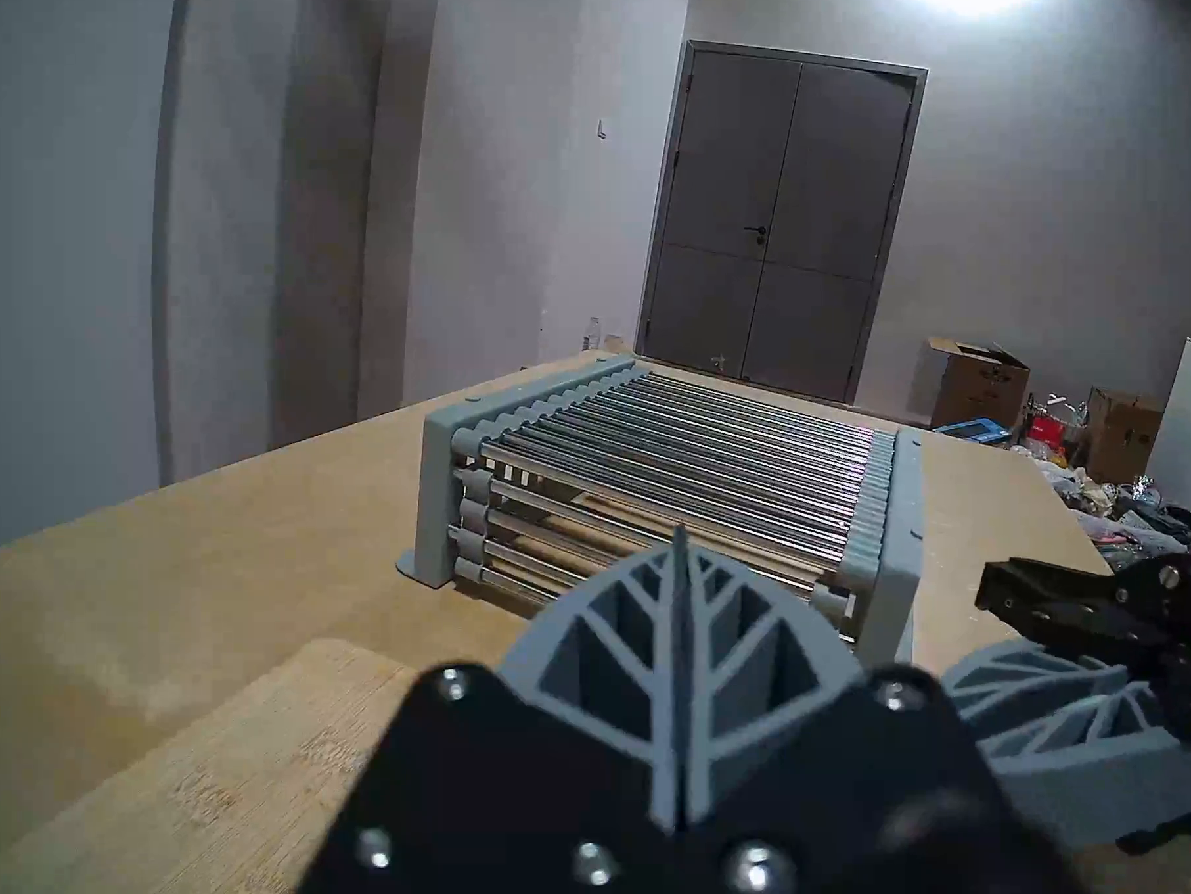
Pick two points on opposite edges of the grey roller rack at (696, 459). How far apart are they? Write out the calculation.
True span ≈ 22.9 cm
Edge pixels: (421, 463), (920, 534)
Apparent span = √((920 - 421)² + (534 - 463)²) = 504 px
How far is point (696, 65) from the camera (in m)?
4.24
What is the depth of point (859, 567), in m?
0.24
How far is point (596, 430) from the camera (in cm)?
34.2
